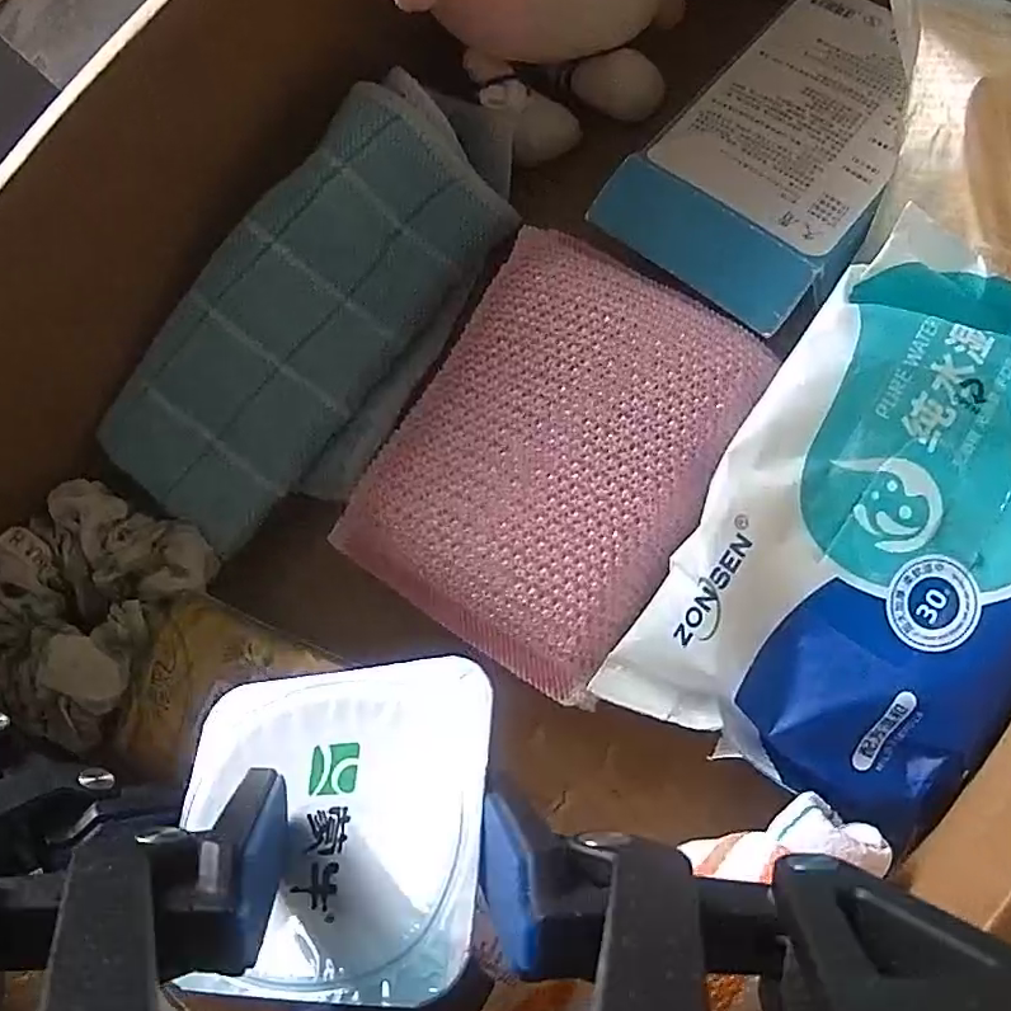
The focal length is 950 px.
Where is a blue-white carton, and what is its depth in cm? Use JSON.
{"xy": [751, 177], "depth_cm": 25.7}
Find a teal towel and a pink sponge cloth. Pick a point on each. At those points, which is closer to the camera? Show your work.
Teal towel: pixel (292, 306), depth ≈ 29.3 cm
Pink sponge cloth: pixel (562, 474), depth ≈ 25.5 cm
Compare the depths: 25.5 < 29.3
Answer: pink sponge cloth
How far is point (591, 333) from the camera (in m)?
0.260
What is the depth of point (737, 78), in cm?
26.7
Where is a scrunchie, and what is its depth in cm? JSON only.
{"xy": [94, 612], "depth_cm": 30.1}
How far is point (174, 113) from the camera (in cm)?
26.7
